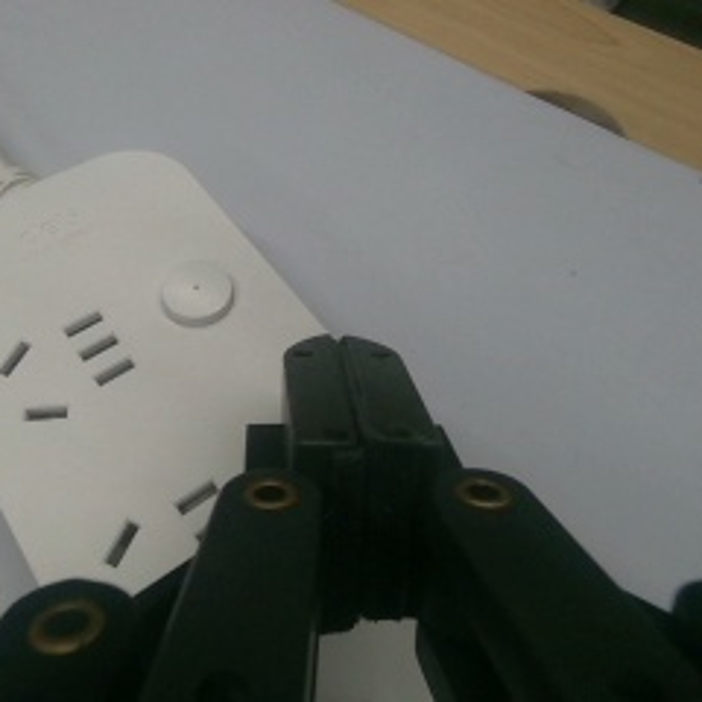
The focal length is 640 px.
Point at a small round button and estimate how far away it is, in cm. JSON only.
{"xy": [200, 291], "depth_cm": 12.5}
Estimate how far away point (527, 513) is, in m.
0.068
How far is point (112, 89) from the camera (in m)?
0.199
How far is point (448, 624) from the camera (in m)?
0.068
